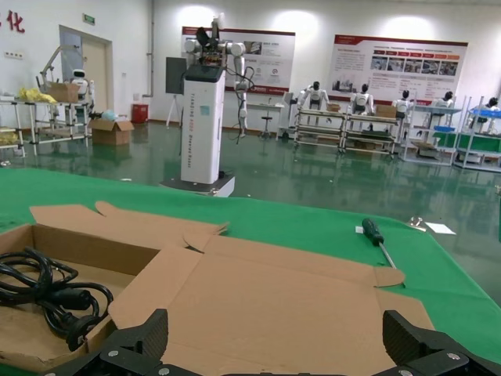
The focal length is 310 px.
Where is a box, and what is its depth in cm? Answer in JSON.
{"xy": [108, 132], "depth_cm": 505.2}
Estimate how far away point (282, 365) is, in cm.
29.3
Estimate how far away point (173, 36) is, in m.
6.58
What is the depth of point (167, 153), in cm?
482.5
